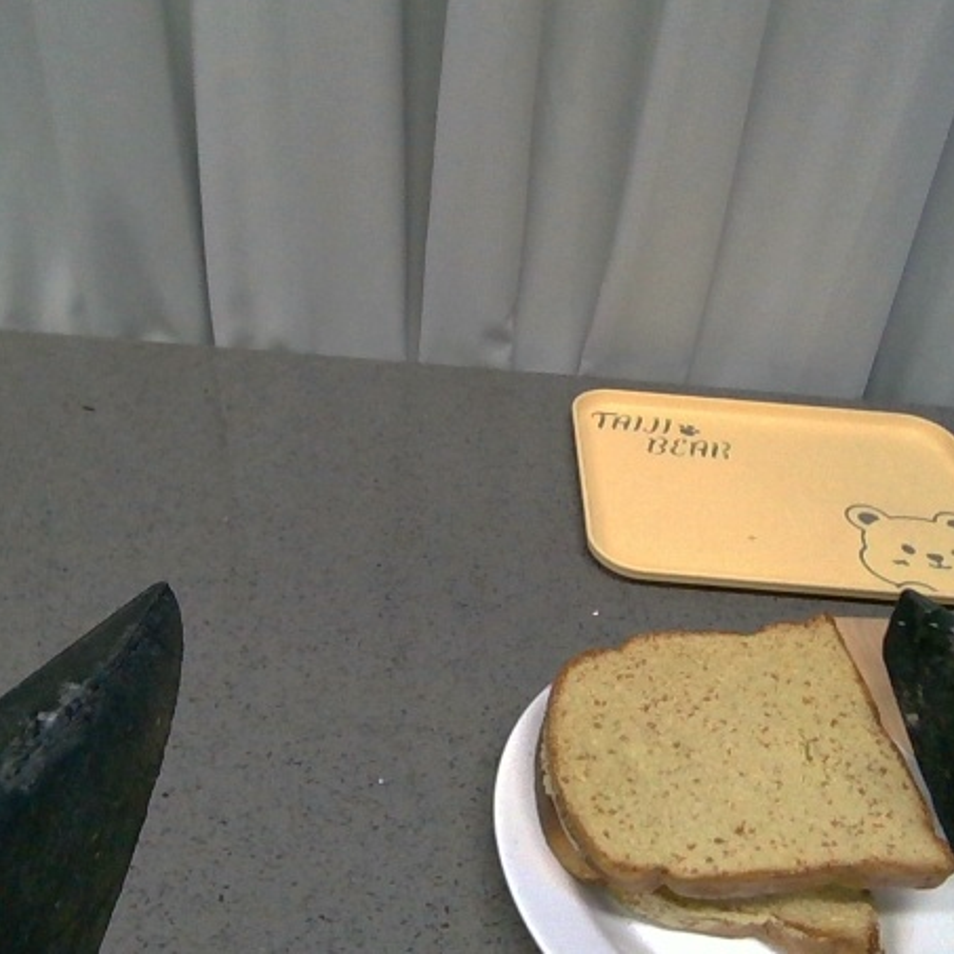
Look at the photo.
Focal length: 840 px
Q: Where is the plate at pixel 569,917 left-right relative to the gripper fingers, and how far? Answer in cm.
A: Right by 3.5cm
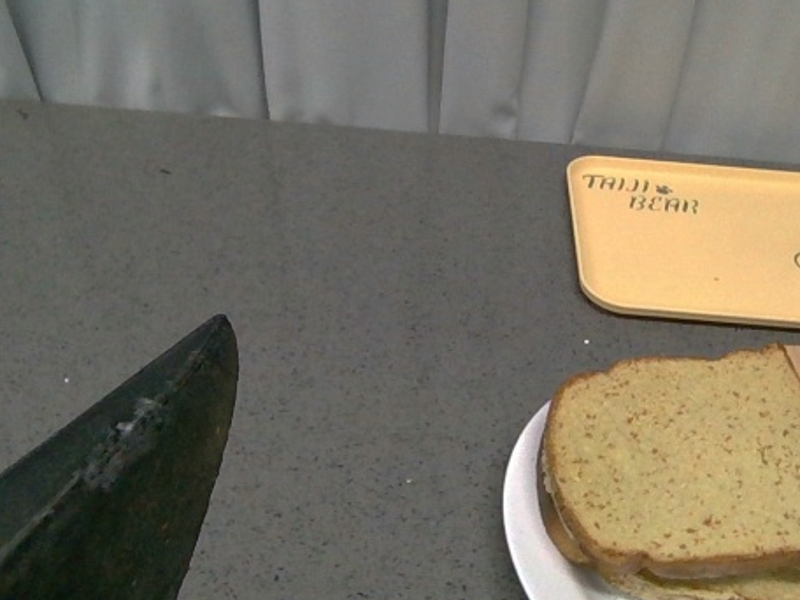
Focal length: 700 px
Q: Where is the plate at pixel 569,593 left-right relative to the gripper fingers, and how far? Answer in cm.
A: Right by 4.0cm
